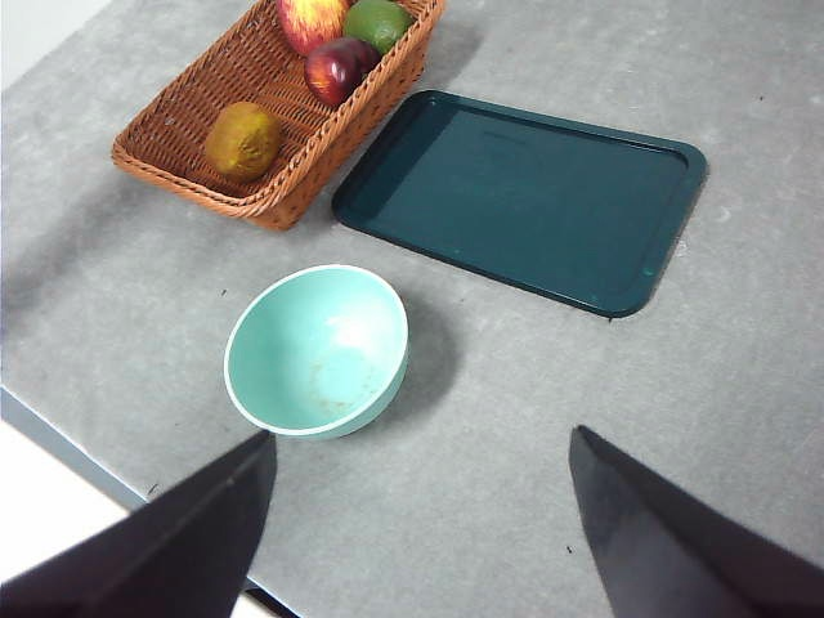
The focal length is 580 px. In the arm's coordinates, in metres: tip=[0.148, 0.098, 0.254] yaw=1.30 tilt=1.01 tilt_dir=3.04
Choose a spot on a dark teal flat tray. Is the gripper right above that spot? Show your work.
Dark teal flat tray: at (522, 193)
Going straight down, the gripper lands at: (529, 612)
Error right in the image ≈ 0.024 m
Error up in the image ≈ 0.290 m
Image right, in the arm's axes = (cos(yaw), sin(yaw)) = (cos(1.30), sin(1.30)) = (0.267, 0.964)
Image up, in the arm's axes = (-sin(yaw), cos(yaw)) = (-0.964, 0.267)
Move = error right × image right + error up × image up = 0.024 × (0.267, 0.964) + 0.290 × (-0.964, 0.267) = (-0.273, 0.101) m
New position = tip + move = (0.148, 0.098) + (-0.273, 0.101) = (-0.125, 0.199) m
Length of the move = √((-0.273)² + 0.101²) = 0.291 m
Lined up (within 0.02 m)? 0.291 ≥ 0.02, so no
